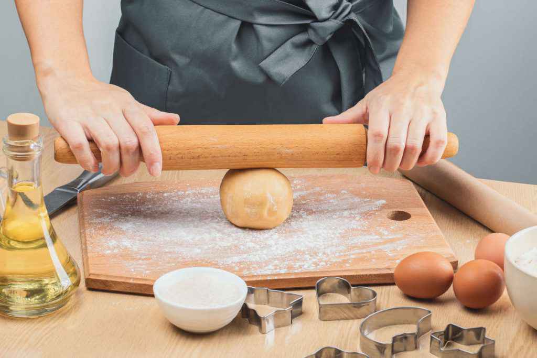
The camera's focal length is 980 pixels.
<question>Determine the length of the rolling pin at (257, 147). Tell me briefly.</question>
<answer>Somewhere around 44.6 cm.</answer>
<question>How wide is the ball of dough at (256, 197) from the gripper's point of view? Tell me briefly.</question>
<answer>Looks like 8.0 cm.</answer>
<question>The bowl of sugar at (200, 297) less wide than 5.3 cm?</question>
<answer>No.</answer>
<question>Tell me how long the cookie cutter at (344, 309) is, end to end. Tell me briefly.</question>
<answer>My estimate is 5.8 cm.</answer>
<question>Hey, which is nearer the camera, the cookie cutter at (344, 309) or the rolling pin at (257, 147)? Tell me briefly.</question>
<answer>The cookie cutter is in front.</answer>
